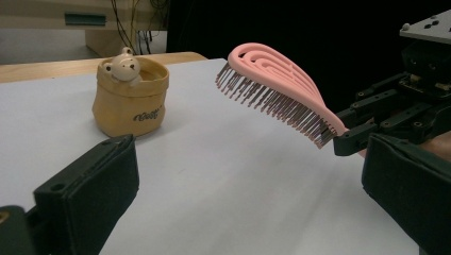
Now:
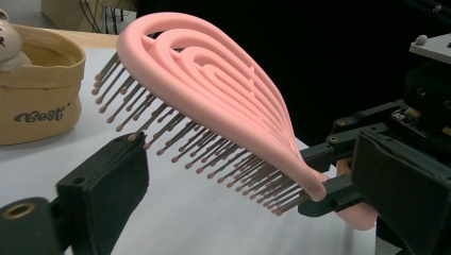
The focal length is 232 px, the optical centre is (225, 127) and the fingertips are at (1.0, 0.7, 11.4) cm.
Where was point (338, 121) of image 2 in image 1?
[359, 93]
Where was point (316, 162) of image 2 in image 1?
[343, 120]
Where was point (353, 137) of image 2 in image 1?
[371, 101]
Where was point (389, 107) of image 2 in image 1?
[398, 77]
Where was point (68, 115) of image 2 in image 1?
[160, 114]
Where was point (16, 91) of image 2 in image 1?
[135, 99]
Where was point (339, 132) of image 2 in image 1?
[360, 100]
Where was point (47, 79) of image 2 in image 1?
[151, 89]
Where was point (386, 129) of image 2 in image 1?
[395, 92]
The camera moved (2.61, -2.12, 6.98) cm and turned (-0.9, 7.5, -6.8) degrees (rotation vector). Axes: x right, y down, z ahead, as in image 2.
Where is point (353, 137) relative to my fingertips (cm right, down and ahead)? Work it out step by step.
Match in image 1: (371, 101)
Lens distortion: small
Without the rotation = (371, 101) rotated by (0.9, -7.5, 6.8) degrees = (334, 114)
Disparity in y = 114 - 137 = -23 px
Pixels from centre = 114 - 127 = -13 px
Depth = (focal length × move down - pixels from centre × move ahead) / disparity = (232 × (-2.12) - (-13) × 6.98) / (-23) = (-491.84 - (-90.74)) / (-23) = -401.1 / (-23) = 17.4 cm
Right of the camera = (x - centre x) × depth / focal length = (353 - 225) × 17.4 / 232 = 9.6 cm
Down from the camera = (y - centre y) × depth / focal length = (137 - 127) × 17.4 / 232 = 0.8 cm
Offset = (right, down, depth) - fingertips = (9.6, 0.8, 17.4) - (1.0, 0.7, 11.4) = (8.6, 0.1, 6.0) cm
Would closing now pinch that exact spot? no
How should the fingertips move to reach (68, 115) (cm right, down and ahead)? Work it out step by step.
Match in image 1: (160, 114)
Lens distortion: small
Without the rotation = (160, 114) rotated by (0.9, -7.5, 6.8) degrees = (128, 100)
Disparity in x = 128 - 68 = 60 px
Pixels from centre = 128 - 225 = -97 px
Depth = (focal length × move right - pixels from centre × move ahead) / disparity = (232 × 2.61 - (-97) × 6.98) / 60 = (605.52 - (-677.06)) / 60 = 1282.58 / 60 = 21.4 cm
Right of the camera ≈ -14.7 cm
Down from the camera ≈ -1.1 cm
Offset = (right, down, depth) - fingertips = (-14.7, -1.1, 21.4) - (1.0, 0.7, 11.4) = (-15.7, -1.8, 10.0) cm
Would closing now pinch that exact spot? no
